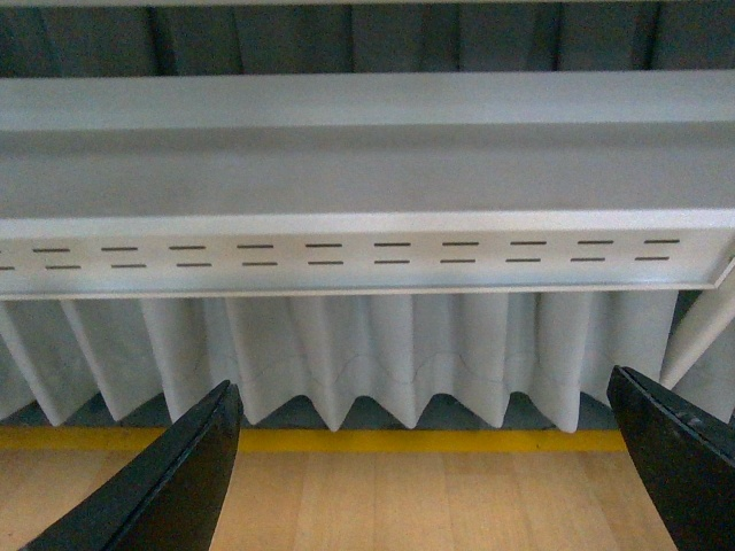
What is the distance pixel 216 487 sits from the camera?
0.282ft

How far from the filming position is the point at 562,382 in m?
0.744

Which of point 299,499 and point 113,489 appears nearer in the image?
point 113,489

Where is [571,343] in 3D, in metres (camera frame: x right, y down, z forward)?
(0.320, 0.099, 0.716)

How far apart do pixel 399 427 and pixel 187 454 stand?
0.763m

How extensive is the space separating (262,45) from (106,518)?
0.594 metres

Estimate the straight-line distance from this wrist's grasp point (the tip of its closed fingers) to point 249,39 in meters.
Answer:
0.574

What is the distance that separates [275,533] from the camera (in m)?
0.672

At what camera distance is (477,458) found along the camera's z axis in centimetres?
75.9

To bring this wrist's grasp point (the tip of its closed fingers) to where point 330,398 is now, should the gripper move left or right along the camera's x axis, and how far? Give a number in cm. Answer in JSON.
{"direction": "left", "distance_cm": 6.9}

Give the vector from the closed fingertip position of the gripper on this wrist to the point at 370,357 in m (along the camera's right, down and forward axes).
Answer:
(-0.004, 0.112, 0.707)

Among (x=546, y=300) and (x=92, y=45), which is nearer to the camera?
(x=92, y=45)

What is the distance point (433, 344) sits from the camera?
0.804 meters

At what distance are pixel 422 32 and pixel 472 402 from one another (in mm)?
545

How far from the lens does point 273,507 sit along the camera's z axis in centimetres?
70.1

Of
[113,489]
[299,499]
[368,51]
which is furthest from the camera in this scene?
[299,499]

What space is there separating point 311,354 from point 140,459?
0.712m

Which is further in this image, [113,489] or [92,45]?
[92,45]

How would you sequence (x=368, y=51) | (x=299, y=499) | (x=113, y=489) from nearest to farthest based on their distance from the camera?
(x=113, y=489) → (x=368, y=51) → (x=299, y=499)

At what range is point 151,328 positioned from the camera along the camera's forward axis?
0.703 meters

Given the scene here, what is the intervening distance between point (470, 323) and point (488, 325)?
0.029 meters

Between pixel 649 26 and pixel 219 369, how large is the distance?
31.88 inches

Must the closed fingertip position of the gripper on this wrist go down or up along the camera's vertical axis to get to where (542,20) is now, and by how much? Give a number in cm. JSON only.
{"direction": "up", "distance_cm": 34.6}

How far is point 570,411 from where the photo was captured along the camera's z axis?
710mm

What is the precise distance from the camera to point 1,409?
2.412ft

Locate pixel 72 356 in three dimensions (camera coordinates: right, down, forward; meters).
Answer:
(-0.527, 0.135, 0.810)

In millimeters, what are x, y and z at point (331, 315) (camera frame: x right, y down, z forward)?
(-58, 54, 726)
